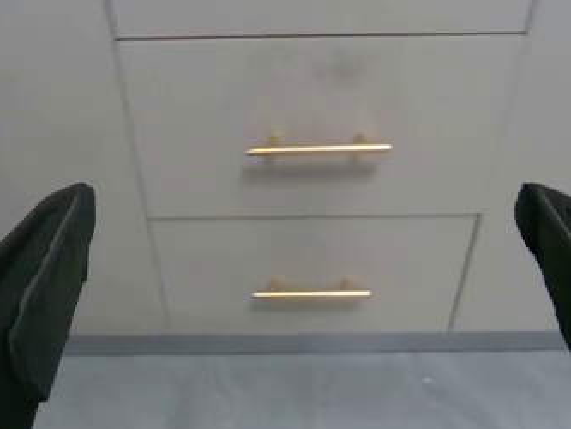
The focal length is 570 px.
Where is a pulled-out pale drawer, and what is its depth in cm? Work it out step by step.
Location: (410, 91)
Opposite edges: (133, 129), (502, 124)
Size in the image = sqrt((502 - 133)**2 + (129 - 124)**2) = 369 px
Physical size ~ 39.0 cm
Depth = focal length * physical size / size in the image = 570 * 39.0 / 369 = 60.2 cm
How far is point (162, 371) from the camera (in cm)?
88.9
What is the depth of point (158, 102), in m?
0.59
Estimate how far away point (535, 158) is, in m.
0.62
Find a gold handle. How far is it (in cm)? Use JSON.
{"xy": [360, 146], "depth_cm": 59.5}
